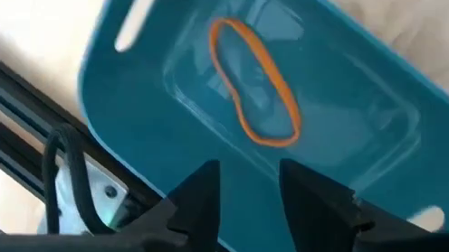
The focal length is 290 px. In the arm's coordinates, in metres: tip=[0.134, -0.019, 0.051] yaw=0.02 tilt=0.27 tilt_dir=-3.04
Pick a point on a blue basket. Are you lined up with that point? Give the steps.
Blue basket: pixel (392, 139)
Going straight down, the gripper lands at: (268, 118)
Offset right in the image ≈ 0.063 m
Offset up in the image ≈ -0.005 m
Image right, in the arm's axes = (cos(yaw), sin(yaw)) = (cos(0.02), sin(0.02)) = (1.000, 0.020)
Image up, in the arm's axes = (-sin(yaw), cos(yaw)) = (-0.020, 1.000)
Move = offset right · image right + offset up · image up = 0.063 · (1.000, 0.020) + (-0.005) · (-0.020, 1.000) = (0.063, -0.004) m
New position = tip + move = (0.134, -0.019) + (0.063, -0.004) = (0.197, -0.023) m
Length of the move = √(0.063² + (-0.004)²) = 0.063 m
Lined up (within 0.02 m)? 0.063 ≥ 0.02, so no
